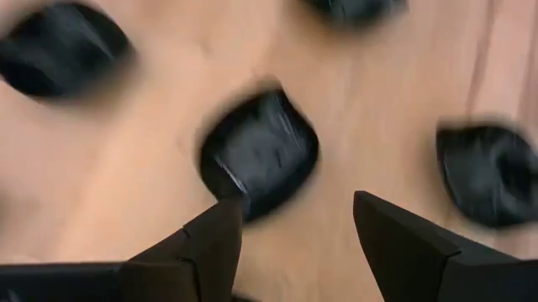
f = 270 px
The rounded plate near (261, 151) is located 3.4 inches from the end effector's fingertips.
